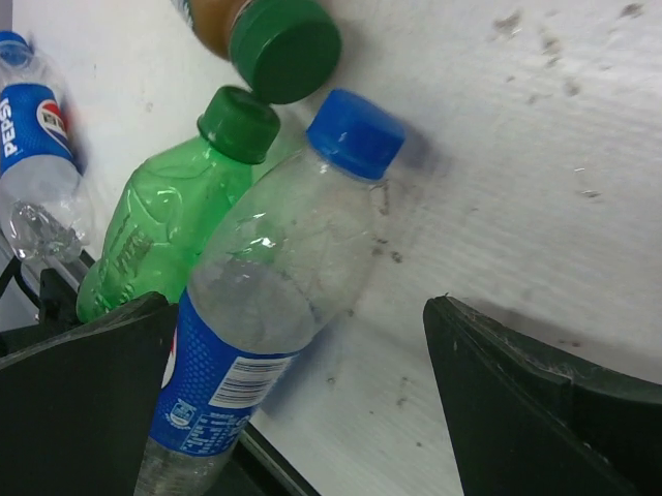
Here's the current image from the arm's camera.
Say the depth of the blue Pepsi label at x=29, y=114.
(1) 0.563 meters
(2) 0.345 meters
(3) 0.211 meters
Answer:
2
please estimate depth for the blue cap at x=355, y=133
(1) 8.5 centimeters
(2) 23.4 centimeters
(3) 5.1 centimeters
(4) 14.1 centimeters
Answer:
4
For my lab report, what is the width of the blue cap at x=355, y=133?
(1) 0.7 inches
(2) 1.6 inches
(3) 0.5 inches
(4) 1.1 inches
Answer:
4
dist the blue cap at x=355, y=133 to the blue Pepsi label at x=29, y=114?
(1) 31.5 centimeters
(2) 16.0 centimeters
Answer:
1
